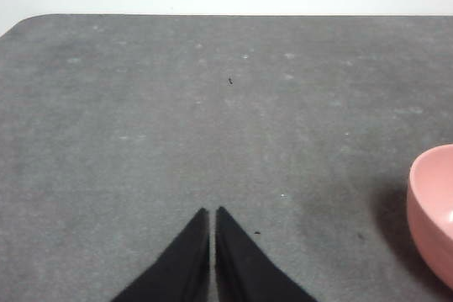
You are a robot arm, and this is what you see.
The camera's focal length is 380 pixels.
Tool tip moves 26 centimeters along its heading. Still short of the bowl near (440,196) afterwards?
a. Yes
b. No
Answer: b
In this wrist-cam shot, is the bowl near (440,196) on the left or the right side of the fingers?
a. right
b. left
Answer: a
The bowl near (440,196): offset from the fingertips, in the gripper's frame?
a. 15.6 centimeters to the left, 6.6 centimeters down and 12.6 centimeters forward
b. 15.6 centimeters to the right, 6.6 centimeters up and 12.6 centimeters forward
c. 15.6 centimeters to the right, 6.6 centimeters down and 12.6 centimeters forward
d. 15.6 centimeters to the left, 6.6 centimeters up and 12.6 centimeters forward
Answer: c
